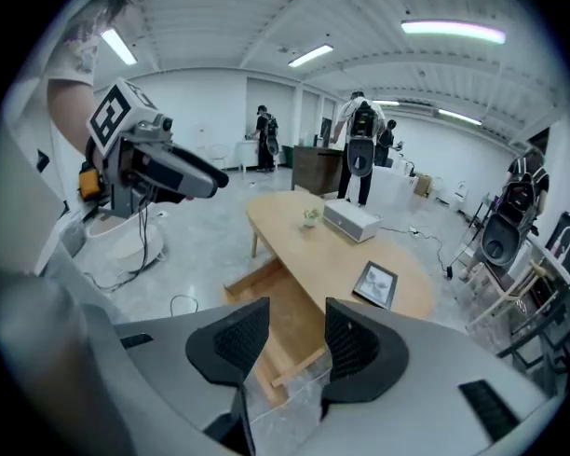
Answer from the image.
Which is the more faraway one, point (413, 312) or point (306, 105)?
point (306, 105)
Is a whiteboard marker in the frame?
No
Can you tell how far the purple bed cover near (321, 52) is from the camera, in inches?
Not in view
